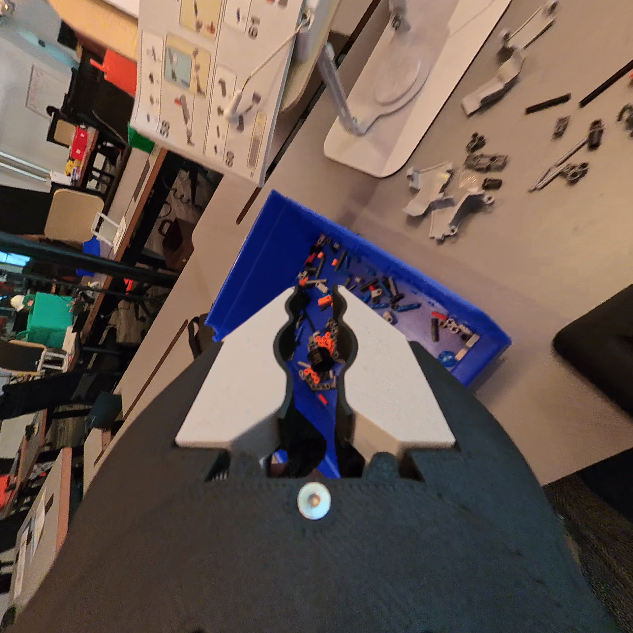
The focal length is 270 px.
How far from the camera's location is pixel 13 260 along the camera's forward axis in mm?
4170

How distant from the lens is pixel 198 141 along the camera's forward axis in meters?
0.252

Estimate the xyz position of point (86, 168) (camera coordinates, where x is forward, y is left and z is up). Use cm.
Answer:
(318.0, 275.4, 176.7)

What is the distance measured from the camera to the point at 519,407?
0.736ft

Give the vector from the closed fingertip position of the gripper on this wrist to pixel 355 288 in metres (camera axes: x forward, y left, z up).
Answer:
(0.196, -0.051, 0.021)

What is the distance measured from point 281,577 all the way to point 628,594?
114.2cm

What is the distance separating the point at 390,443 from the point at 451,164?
0.319 m

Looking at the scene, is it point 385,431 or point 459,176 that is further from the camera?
point 459,176

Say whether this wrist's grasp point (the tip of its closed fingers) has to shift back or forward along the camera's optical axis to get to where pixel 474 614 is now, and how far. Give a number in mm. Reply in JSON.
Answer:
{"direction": "back", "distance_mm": 114}

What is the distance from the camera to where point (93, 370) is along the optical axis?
6.452 feet

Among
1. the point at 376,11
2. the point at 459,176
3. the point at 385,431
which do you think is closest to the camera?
the point at 385,431

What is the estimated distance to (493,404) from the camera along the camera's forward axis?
23.6 centimetres

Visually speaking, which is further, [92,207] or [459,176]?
[92,207]

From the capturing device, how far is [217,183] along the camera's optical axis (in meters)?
2.417

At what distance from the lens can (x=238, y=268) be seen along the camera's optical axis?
365mm

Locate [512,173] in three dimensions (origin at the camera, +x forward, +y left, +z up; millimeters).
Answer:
(254, -187, 137)

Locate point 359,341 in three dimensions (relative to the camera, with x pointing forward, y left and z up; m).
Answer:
(0.094, -0.015, -0.009)

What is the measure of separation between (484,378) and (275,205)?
303 millimetres

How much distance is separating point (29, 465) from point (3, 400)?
209.0 centimetres

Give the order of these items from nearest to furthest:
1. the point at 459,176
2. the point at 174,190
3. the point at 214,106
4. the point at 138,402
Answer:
the point at 214,106
the point at 459,176
the point at 138,402
the point at 174,190

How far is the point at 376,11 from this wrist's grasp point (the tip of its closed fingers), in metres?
0.520

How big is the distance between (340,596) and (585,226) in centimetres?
30.1

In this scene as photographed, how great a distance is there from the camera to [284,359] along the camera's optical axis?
4.17 inches

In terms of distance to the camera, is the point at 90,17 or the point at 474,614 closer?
the point at 474,614

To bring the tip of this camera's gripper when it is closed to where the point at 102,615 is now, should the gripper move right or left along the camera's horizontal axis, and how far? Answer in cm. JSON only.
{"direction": "left", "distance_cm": 3.0}

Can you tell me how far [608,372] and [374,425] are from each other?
0.719ft

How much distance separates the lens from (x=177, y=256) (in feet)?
7.123
